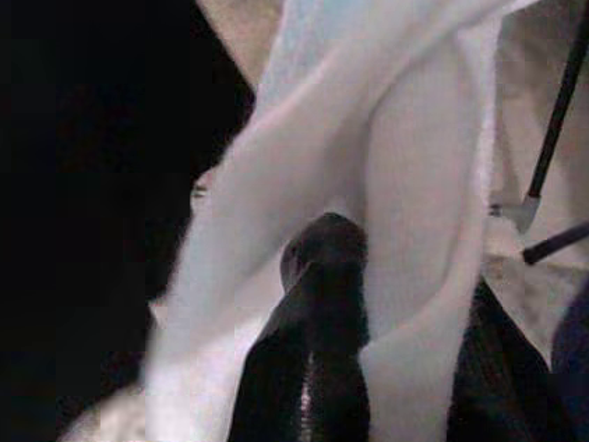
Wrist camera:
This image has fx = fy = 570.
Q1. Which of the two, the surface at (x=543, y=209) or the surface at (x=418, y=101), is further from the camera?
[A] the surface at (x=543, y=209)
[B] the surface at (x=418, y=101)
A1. [A]

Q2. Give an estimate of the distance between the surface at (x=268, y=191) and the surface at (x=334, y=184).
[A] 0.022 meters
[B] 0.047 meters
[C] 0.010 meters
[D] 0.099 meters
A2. [C]

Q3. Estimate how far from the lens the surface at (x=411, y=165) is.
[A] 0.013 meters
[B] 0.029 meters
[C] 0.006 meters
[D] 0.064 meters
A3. [D]

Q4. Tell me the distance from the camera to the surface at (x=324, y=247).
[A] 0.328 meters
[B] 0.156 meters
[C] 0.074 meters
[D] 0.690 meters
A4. [C]

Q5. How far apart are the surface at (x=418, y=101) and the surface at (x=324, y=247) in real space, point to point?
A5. 0.022 meters.

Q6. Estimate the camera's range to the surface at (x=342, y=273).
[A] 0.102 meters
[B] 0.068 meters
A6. [B]

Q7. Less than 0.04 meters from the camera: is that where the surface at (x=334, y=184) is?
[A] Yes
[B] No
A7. [B]

